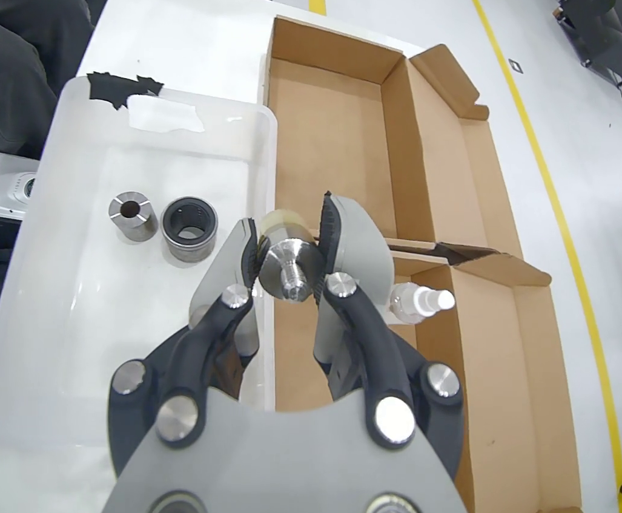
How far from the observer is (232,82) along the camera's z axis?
392mm

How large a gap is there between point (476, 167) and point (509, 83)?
1945 millimetres

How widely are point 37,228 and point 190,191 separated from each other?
6.18 inches

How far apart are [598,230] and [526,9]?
7.545ft

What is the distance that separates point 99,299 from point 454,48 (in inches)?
89.91

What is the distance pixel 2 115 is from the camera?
1.344 feet

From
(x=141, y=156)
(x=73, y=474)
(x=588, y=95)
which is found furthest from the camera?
(x=588, y=95)

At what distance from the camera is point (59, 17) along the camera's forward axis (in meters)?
0.43

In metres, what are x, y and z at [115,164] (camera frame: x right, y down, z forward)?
(-0.232, -0.107, 0.317)

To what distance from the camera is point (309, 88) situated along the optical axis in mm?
427

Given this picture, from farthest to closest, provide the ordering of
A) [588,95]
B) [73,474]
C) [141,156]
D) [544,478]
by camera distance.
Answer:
[588,95] > [544,478] > [141,156] > [73,474]

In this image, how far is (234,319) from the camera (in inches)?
3.38

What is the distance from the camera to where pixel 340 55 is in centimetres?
41.9

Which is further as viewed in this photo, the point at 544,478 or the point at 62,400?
the point at 544,478

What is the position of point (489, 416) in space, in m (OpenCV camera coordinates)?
(0.200, 0.181, 0.343)

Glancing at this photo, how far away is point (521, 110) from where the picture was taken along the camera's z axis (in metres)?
1.78

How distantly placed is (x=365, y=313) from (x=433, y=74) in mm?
529

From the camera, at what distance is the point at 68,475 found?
0.26m

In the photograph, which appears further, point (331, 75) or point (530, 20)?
point (530, 20)

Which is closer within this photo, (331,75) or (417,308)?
(417,308)

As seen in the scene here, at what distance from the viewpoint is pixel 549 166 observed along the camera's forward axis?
1719 mm

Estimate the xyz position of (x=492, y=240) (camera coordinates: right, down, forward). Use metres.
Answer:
(0.310, -0.027, 0.498)

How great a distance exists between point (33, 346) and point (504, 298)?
578mm
